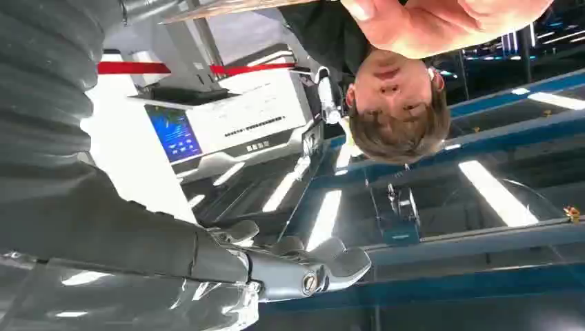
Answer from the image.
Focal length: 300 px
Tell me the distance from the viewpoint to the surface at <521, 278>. 1.74 m
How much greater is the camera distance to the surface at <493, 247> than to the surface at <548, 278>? 0.46 m
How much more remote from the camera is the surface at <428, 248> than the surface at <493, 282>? 0.48 m
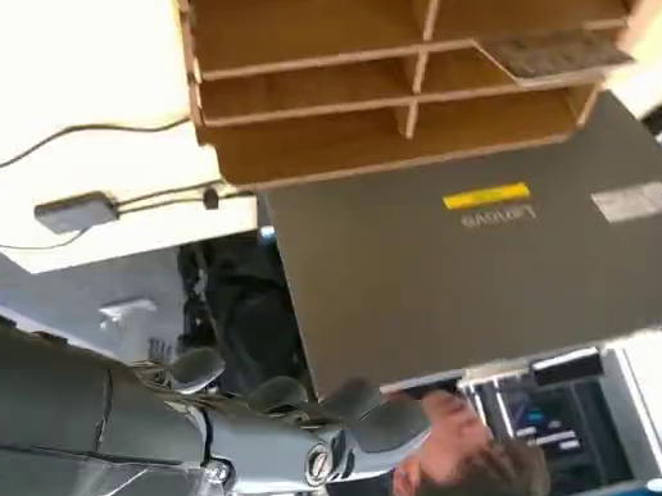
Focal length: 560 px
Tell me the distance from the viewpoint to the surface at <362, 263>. 0.43 m
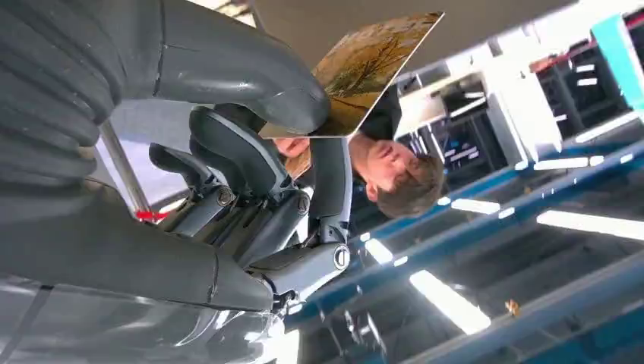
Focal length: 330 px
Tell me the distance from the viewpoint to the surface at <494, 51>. 2.66 m
